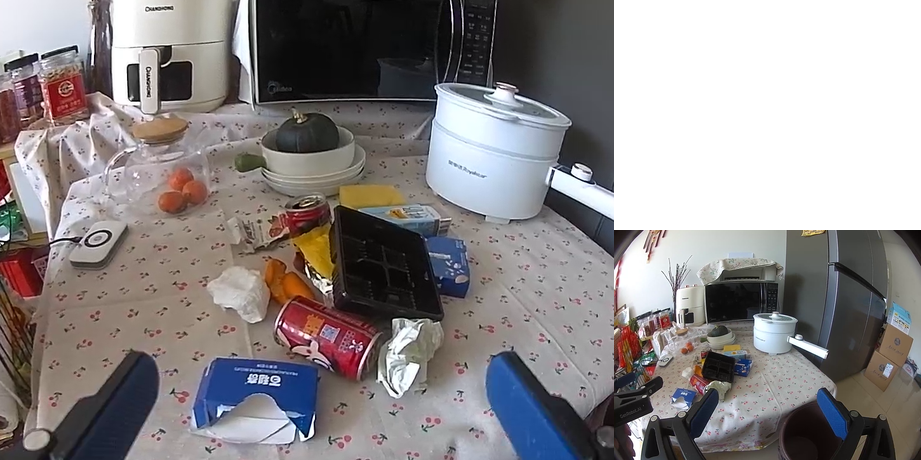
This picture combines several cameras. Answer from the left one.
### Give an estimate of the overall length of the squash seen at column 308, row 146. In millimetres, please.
99 mm or so.

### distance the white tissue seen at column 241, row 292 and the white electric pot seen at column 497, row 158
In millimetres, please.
About 396 mm apart.

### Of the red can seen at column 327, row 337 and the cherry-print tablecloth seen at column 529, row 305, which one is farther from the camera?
The more distant is the cherry-print tablecloth.

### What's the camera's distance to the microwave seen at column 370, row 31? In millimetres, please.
The camera is 588 mm from the microwave seen at column 370, row 31.

